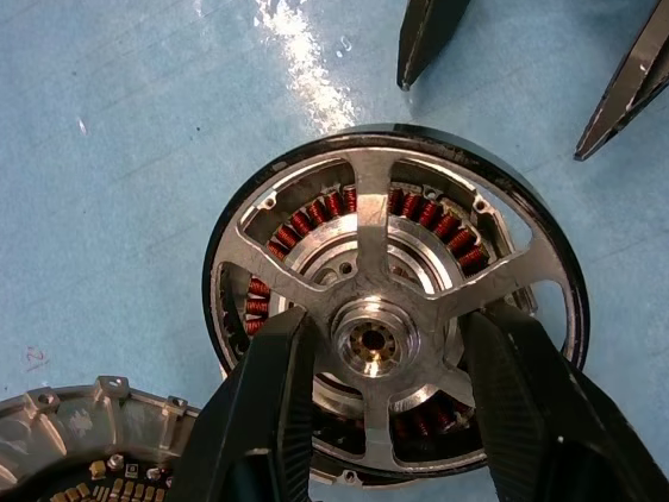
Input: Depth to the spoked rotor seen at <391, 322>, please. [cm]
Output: Roughly 9.9 cm.
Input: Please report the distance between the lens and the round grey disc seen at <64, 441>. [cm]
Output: Roughly 9.9 cm.
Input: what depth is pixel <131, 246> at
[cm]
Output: Roughly 21.6 cm.
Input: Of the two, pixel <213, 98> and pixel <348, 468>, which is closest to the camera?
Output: Pixel <348, 468>.
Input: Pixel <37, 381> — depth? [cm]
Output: Roughly 21.8 cm.
